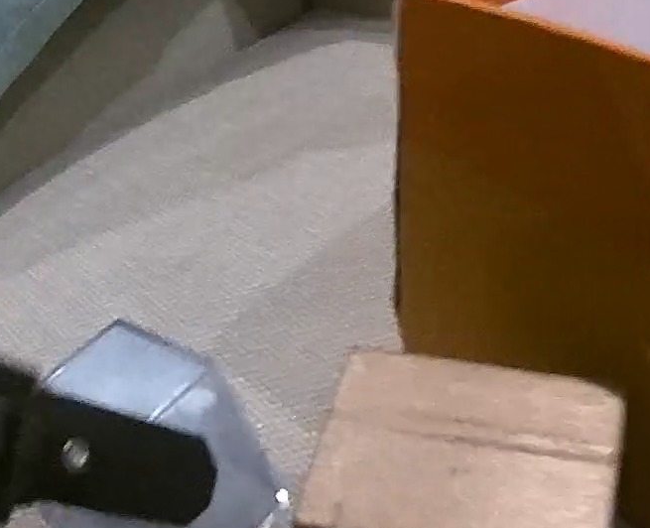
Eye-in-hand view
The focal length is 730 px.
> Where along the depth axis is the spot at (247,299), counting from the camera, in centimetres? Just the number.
24.0
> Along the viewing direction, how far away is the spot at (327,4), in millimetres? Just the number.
487
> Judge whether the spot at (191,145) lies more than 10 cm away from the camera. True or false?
true
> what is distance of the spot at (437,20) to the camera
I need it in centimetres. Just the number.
13.1
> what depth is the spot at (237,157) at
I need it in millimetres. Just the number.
309
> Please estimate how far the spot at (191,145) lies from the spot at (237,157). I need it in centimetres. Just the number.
2.8
